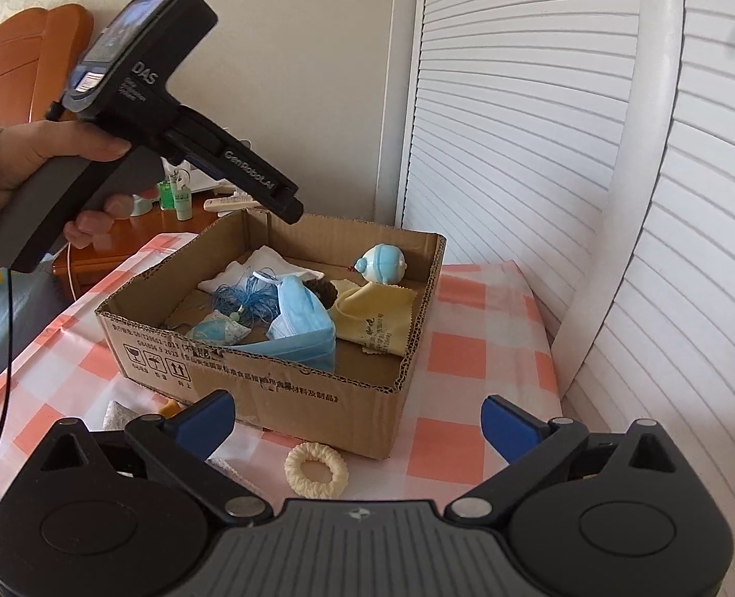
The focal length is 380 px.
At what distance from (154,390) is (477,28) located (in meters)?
0.716

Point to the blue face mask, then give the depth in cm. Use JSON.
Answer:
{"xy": [303, 320], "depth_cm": 29.7}

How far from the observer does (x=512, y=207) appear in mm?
529

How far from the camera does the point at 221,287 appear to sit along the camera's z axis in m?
0.374

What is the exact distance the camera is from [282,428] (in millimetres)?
263

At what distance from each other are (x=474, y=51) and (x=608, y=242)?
465mm

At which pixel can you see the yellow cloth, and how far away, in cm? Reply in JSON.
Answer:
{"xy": [373, 322], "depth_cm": 34.9}

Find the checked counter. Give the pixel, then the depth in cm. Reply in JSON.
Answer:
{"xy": [476, 356], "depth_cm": 35.8}

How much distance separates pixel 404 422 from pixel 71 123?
0.297 m

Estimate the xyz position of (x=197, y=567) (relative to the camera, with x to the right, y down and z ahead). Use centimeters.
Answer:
(-2.3, 3.7, 3.9)

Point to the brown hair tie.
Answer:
[321, 290]

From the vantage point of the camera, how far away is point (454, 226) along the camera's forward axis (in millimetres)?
737

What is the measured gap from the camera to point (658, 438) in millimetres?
68

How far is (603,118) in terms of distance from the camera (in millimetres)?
320

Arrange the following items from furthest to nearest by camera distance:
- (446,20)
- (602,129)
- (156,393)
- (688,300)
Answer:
1. (446,20)
2. (602,129)
3. (156,393)
4. (688,300)

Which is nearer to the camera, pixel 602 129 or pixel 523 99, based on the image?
pixel 602 129

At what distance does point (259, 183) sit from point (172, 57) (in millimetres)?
84

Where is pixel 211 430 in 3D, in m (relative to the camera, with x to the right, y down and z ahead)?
(-0.048, 0.041, 0.107)

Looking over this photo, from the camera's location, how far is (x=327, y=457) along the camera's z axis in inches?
9.81

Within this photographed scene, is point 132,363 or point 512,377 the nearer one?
point 132,363

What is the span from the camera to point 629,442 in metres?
0.069

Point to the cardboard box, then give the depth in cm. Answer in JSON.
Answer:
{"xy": [321, 392], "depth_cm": 22.8}

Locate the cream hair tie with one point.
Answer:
(316,470)
